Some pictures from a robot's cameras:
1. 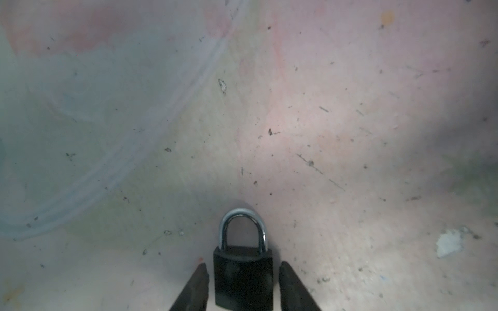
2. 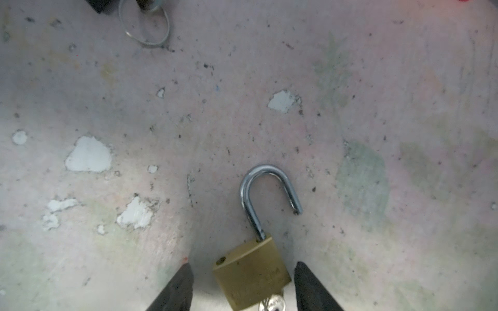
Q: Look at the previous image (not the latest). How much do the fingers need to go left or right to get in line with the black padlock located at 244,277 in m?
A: right 0.002 m
